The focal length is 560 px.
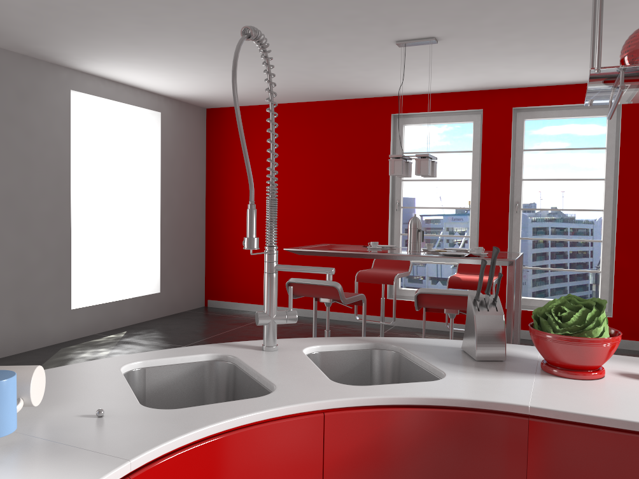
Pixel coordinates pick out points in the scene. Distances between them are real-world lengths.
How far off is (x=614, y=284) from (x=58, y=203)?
17.7 ft

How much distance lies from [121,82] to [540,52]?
4083 millimetres

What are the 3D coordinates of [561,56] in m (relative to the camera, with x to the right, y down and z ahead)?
(1.98, -1.50, 4.63)

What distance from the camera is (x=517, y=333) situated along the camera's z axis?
4.37m

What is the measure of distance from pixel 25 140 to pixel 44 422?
4500 mm

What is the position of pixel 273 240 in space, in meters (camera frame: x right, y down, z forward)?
(-0.14, 0.00, 1.68)

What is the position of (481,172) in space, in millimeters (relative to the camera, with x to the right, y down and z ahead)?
(1721, -717, 5998)

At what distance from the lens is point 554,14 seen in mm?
3673

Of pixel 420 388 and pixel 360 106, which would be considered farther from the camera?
pixel 360 106

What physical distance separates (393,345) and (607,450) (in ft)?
2.35

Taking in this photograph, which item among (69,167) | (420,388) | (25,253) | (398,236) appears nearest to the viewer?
(420,388)

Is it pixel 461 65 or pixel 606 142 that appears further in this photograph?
pixel 606 142

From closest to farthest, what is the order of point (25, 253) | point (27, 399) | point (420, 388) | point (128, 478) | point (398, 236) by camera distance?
point (128, 478), point (27, 399), point (420, 388), point (25, 253), point (398, 236)

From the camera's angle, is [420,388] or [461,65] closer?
[420,388]

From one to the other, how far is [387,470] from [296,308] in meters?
5.65

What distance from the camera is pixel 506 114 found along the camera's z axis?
231 inches

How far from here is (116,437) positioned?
40.6 inches

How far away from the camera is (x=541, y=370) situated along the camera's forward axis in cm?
153

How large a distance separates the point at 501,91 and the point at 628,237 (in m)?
1.93

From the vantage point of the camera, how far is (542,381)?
1.42m

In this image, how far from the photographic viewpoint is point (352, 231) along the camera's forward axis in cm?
661

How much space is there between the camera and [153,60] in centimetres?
500

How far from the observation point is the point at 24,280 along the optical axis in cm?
497
